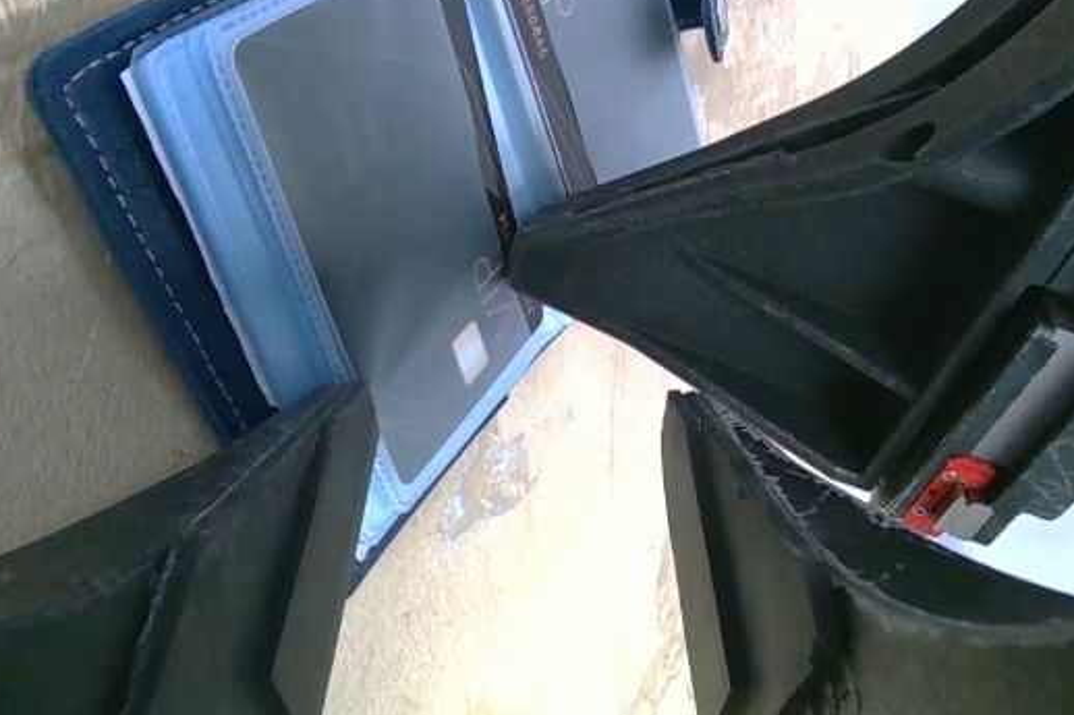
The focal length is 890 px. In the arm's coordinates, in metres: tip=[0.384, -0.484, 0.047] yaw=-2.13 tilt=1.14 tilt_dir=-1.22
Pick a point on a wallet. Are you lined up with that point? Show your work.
Wallet: at (409, 73)
Spot straight below the gripper: (415, 387)
Gap right in the picture: about -0.008 m
Gap up in the picture: about 0.055 m
Picture right, in the arm's axes = (cos(yaw), sin(yaw)) = (cos(-2.13), sin(-2.13)) = (-0.531, -0.848)
Picture up, in the arm's axes = (-sin(yaw), cos(yaw)) = (0.848, -0.531)
Move = gap right * picture right + gap up * picture up = -0.008 * (-0.531, -0.848) + 0.055 * (0.848, -0.531) = (0.051, -0.022) m
Goal = tip + move = (0.384, -0.484) + (0.051, -0.022) = (0.435, -0.506) m
Length of the move = sqrt(0.051^2 + (-0.022)^2) = 0.056 m
Lined up (within 0.02 m)? 0.056 >= 0.02, so no
